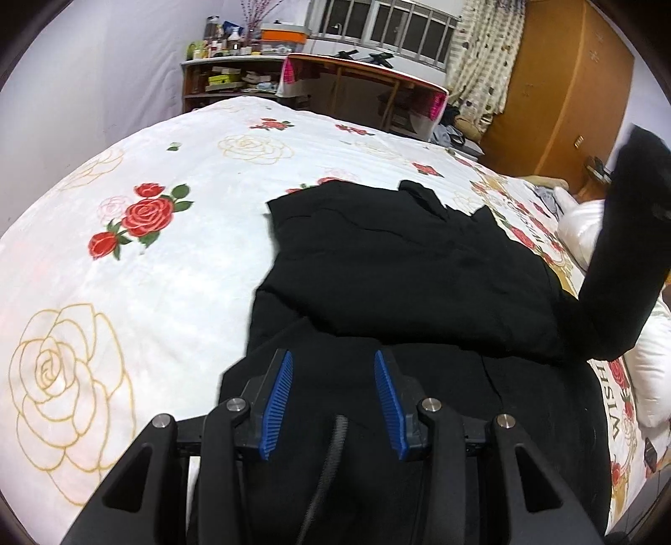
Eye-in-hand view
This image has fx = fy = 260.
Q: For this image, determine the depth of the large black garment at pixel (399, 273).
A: 0.255 metres
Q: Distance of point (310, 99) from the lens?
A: 1.388 metres
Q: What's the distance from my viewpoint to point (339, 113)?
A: 1.417 metres
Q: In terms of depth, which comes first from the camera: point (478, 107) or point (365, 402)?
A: Point (365, 402)
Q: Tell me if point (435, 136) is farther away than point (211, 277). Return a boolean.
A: True
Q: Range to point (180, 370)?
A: 0.182 metres
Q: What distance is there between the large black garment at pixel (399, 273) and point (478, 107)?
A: 1.893 metres
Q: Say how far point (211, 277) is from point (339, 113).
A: 1.642 metres
